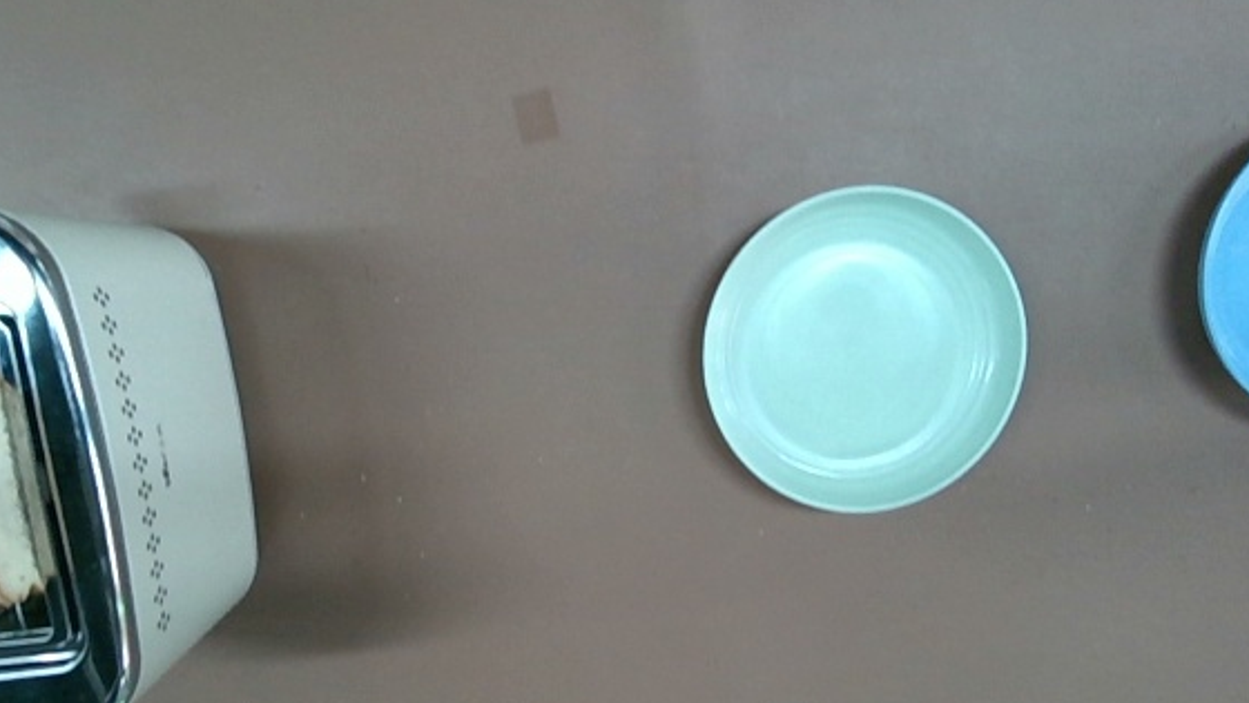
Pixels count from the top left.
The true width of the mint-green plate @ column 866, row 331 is 20.1 centimeters.
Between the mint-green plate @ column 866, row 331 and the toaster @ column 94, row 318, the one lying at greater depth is the mint-green plate.
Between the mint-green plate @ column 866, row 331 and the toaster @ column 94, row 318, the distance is 43.0 centimeters.
